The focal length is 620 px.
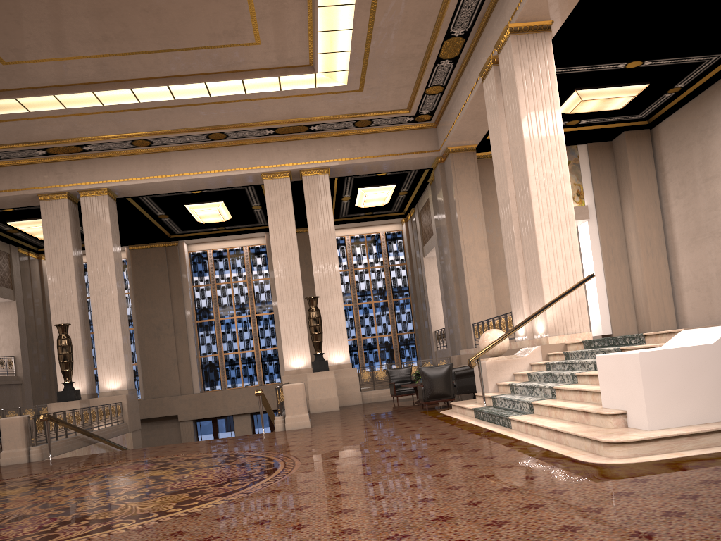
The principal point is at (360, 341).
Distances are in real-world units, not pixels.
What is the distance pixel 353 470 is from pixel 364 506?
159cm

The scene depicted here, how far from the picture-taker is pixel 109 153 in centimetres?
1604

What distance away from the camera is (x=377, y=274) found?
23992 mm

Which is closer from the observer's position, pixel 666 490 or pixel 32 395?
pixel 666 490

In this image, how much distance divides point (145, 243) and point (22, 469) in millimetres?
14427

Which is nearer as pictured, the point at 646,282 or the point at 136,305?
the point at 646,282

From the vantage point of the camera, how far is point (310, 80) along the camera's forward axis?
1359 cm

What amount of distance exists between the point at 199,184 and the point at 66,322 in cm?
500

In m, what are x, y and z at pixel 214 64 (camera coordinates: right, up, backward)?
(-2.98, 5.66, -12.66)

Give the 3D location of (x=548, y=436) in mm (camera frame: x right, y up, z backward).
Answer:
(1920, -965, -6325)

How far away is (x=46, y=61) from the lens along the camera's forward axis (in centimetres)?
1183

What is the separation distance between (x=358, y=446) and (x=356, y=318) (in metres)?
16.4

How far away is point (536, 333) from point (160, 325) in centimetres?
1581

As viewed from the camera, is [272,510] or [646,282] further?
[646,282]

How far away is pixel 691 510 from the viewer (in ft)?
10.9

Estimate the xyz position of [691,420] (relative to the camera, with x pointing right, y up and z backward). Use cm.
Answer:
(280, -67, -525)

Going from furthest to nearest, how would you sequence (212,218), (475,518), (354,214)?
(354,214) > (212,218) > (475,518)

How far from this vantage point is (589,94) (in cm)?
1381

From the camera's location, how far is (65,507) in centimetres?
576

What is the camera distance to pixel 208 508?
4939mm

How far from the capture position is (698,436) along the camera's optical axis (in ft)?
16.3

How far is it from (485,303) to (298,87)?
6.90 metres

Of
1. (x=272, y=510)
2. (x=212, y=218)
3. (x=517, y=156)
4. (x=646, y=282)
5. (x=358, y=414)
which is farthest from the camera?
(x=212, y=218)
